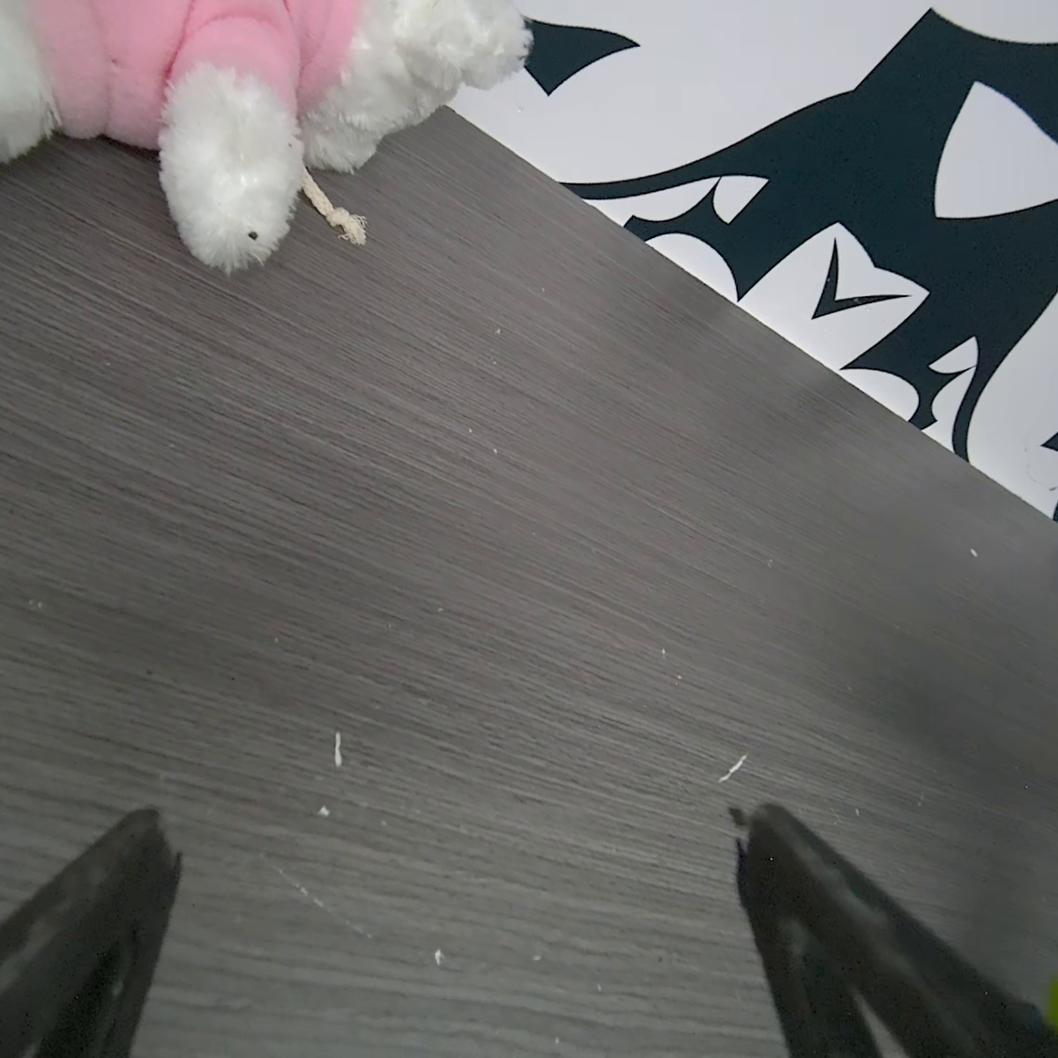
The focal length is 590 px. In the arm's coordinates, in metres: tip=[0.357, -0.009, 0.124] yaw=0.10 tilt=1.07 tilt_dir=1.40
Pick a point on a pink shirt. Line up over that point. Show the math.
Pink shirt: at (120, 49)
Going straight down, the gripper lands at: (285, 863)
Offset right in the image: about -0.103 m
Offset up in the image: about 0.220 m
Image right, in the arm's axes = (cos(yaw), sin(yaw)) = (cos(0.10), sin(0.10)) = (0.995, 0.100)
Image up, in the arm's axes = (-sin(yaw), cos(yaw)) = (-0.100, 0.995)
Move = offset right * image right + offset up * image up = -0.103 * (0.995, 0.100) + 0.220 * (-0.100, 0.995) = (-0.124, 0.209) m
Target = tip + move = (0.357, -0.009) + (-0.124, 0.209) = (0.233, 0.200) m
Distance to move = sqrt((-0.124)^2 + 0.209^2) = 0.243 m
Lined up before the move (within 0.02 m)? 0.243 >= 0.02, so no
